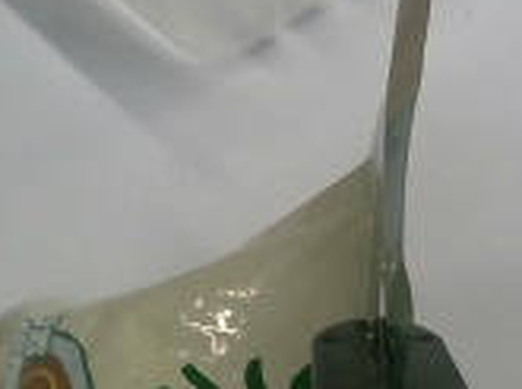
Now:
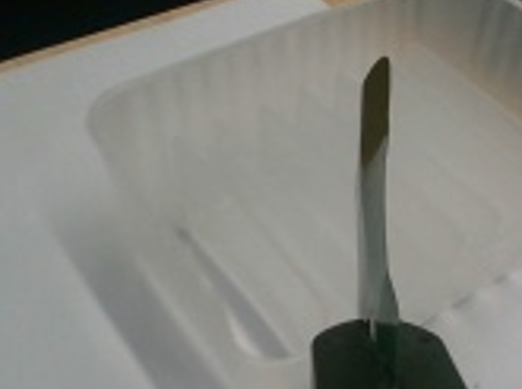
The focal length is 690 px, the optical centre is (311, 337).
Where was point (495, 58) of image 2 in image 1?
out of view
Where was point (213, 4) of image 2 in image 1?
out of view
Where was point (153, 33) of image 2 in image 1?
out of view
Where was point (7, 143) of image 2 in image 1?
out of view
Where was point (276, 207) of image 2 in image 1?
out of view
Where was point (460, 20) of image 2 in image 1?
out of view
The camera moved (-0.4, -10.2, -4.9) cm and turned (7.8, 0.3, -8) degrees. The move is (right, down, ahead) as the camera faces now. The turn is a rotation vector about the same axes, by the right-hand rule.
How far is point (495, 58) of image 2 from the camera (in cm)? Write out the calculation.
Match in image 1: out of view, so can't triangulate
Depth ≈ 38.5 cm
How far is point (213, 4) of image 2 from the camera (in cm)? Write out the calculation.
Match in image 1: out of view, so can't triangulate
Depth ≈ 52.9 cm
